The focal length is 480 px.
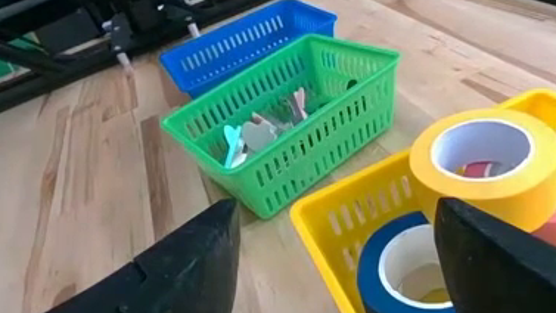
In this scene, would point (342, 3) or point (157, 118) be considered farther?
point (342, 3)

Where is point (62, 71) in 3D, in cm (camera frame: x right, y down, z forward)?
(-30.3, -12.0, 68.2)

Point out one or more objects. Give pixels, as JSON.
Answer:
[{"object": "ring-shaped tape rolls", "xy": [527, 186]}]

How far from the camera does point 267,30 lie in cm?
50.8

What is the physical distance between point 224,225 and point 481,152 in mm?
166

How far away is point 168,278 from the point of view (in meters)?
0.071

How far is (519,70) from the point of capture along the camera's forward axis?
1.211 feet

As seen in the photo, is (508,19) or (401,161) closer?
(401,161)

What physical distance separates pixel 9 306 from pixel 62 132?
10.29 inches

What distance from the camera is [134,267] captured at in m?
0.075

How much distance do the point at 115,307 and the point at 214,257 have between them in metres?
0.024

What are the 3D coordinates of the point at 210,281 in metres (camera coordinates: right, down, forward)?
(-0.011, 0.021, 0.083)

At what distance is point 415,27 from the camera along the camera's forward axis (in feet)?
1.601

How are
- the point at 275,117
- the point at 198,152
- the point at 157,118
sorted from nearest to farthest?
the point at 198,152 → the point at 275,117 → the point at 157,118

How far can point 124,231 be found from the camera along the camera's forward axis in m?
0.366

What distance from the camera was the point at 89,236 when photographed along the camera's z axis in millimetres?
375

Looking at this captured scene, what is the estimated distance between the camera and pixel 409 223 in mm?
211

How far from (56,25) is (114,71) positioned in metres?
0.521
